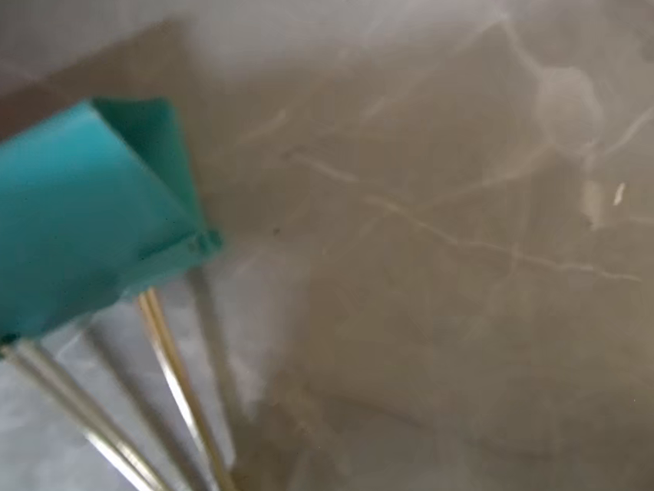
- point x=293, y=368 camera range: 9.9 centimeters
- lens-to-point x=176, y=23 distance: 9.5 centimeters
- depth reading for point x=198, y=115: 9.6 centimeters
